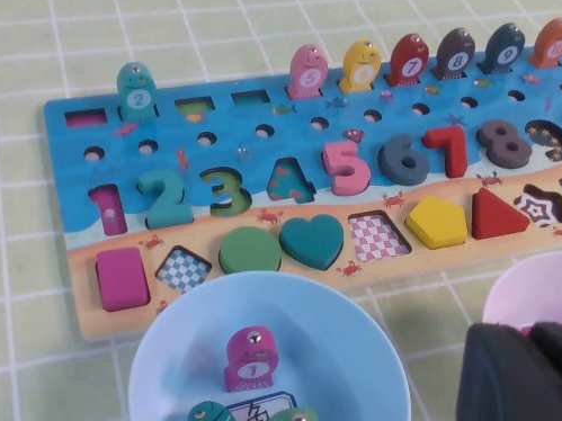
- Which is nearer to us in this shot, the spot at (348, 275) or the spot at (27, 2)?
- the spot at (348, 275)
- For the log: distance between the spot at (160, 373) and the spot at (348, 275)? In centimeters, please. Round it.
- 12 centimetres
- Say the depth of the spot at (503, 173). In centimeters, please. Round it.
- 46 centimetres
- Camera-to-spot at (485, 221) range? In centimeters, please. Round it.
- 42 centimetres
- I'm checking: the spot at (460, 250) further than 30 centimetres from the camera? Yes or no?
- yes
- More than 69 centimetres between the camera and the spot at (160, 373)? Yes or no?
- no
